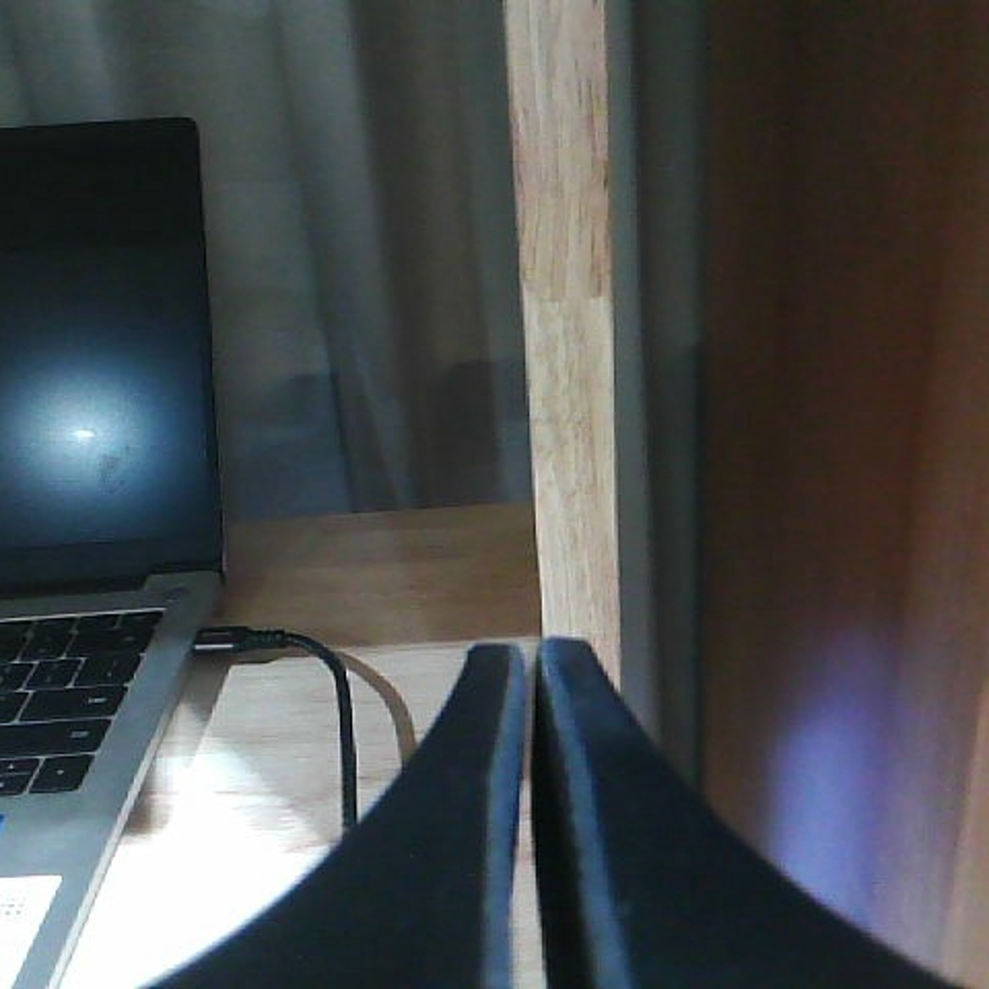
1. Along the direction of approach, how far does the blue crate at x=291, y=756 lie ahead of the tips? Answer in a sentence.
I can't find the blue crate in this picture.
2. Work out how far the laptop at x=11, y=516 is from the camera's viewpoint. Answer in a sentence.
I'd estimate 480 millimetres.
